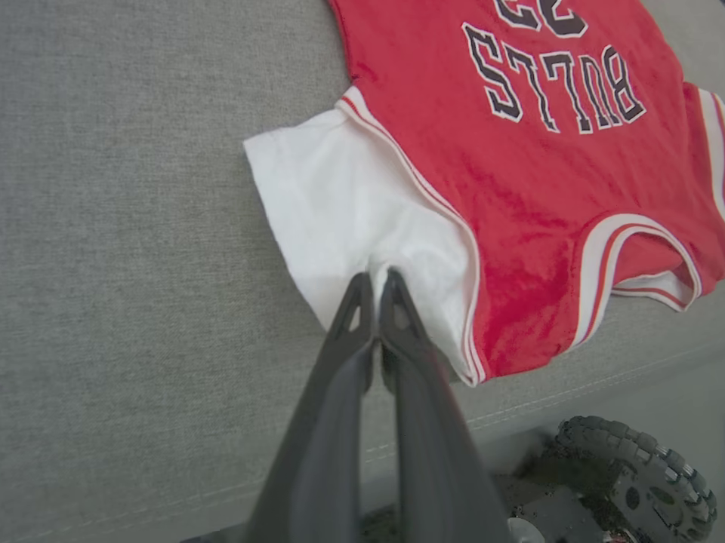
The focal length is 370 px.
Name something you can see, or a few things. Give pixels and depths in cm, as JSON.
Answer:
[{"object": "knobbly wheel", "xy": [637, 468], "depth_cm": 44.0}]

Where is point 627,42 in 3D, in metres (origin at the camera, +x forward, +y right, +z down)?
(0.292, 0.222, -0.192)

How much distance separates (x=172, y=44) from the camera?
0.164 m

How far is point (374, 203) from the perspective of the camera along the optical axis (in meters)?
0.167

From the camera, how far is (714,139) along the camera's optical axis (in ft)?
0.919

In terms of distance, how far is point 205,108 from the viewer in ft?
0.539

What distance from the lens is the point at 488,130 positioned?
0.213 m

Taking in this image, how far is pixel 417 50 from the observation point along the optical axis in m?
0.207

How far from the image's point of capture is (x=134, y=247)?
14.7 cm

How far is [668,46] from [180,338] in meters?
0.446

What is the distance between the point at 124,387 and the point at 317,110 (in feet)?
0.493

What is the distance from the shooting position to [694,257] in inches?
10.20

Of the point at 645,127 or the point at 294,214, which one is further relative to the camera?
the point at 645,127

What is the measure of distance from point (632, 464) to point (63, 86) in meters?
0.630

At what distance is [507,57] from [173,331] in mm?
253

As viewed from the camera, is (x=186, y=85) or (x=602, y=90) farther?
(x=602, y=90)

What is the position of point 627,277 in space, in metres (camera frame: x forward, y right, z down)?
(0.217, 0.159, 0.004)

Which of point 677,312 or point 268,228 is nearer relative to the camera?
point 268,228
